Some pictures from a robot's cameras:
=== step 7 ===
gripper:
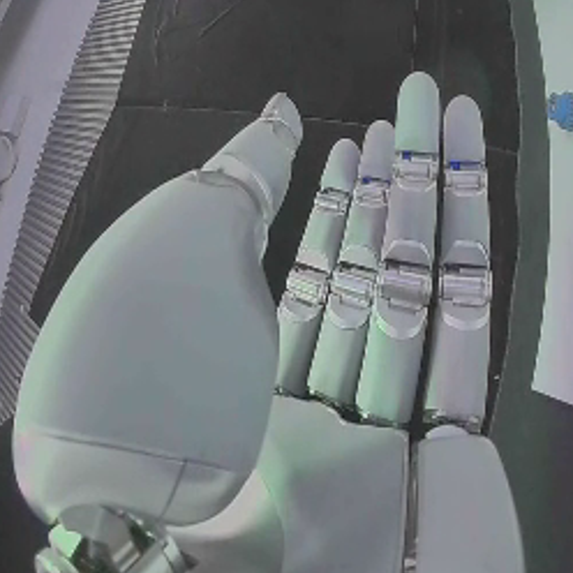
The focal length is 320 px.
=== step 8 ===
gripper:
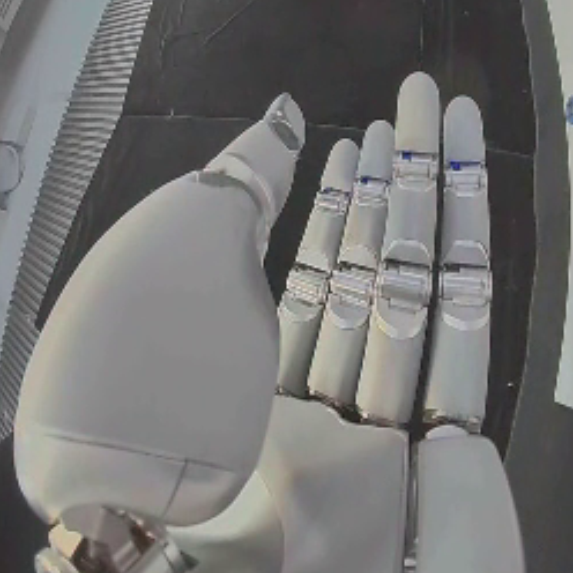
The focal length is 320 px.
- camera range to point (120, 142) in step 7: 89.5 centimeters
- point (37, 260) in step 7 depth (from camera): 96.0 centimeters
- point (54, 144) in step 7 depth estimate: 101.1 centimeters
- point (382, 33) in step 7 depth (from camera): 68.7 centimeters
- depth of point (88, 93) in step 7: 98.1 centimeters
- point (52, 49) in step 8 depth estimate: 110.3 centimeters
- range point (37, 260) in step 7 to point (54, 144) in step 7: 40.8 centimeters
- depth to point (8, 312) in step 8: 101.3 centimeters
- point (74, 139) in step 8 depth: 101.3 centimeters
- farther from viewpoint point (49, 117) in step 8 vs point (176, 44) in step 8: point (49, 117) in step 8
